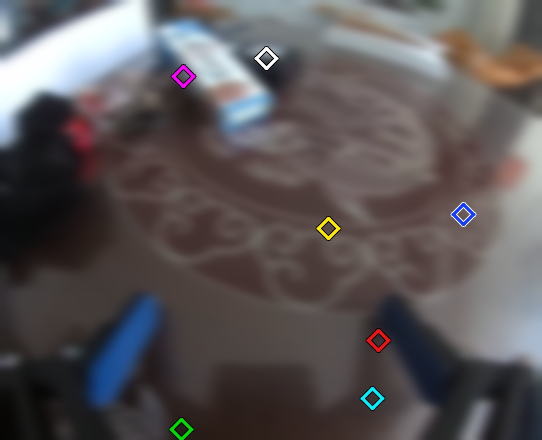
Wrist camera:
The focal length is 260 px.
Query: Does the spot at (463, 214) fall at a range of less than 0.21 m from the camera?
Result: Yes
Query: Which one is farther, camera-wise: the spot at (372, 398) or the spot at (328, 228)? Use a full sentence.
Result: Checking the spot at (372, 398) against the spot at (328, 228), the farther from the camera turns out to be the spot at (328, 228).
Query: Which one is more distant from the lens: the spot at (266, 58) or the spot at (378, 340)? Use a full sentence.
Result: Comparing the spot at (378, 340) and the spot at (266, 58), the more distant object is the spot at (266, 58).
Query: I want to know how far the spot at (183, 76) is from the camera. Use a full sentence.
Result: The spot at (183, 76) has a depth from the camera of 0.191 m.
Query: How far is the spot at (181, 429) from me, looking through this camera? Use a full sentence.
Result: From the lens, the spot at (181, 429) is about 0.079 m away.
